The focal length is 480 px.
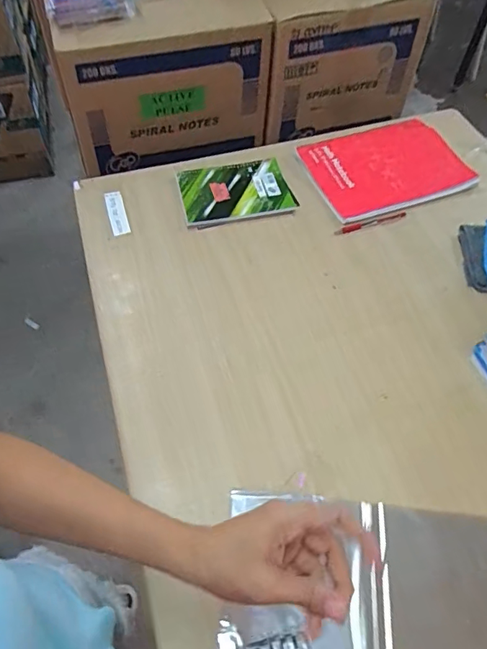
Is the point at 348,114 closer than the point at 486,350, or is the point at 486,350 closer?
the point at 486,350

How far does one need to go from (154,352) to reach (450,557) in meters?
0.459

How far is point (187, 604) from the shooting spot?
546 mm

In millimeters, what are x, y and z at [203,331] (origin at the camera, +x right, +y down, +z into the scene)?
(-62, 12, 722)

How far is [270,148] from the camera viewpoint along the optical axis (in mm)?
1049

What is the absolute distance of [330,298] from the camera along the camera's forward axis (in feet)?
2.571

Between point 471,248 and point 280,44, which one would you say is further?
point 280,44

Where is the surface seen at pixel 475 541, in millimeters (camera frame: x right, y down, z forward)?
(253, 240, 527)

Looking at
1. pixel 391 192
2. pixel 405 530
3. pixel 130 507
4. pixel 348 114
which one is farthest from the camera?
pixel 348 114

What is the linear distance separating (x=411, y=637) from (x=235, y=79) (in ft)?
3.405

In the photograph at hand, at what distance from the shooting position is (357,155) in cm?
100.2

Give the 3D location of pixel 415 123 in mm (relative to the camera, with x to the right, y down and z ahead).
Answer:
(369, -432, 1091)

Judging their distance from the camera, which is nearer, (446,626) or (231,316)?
(446,626)

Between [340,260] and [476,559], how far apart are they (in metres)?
0.492

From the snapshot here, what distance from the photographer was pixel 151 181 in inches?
37.43

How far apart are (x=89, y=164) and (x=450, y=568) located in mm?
1077

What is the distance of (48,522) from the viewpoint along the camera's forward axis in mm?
343

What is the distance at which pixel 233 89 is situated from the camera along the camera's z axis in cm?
107.2

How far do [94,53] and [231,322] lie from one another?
1.945 feet

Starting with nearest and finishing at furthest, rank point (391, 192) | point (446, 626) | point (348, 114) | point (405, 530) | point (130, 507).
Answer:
point (130, 507), point (446, 626), point (405, 530), point (391, 192), point (348, 114)

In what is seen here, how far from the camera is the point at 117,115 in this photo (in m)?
1.038

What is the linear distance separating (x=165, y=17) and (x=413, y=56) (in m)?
0.577

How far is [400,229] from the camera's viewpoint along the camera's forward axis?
898 millimetres
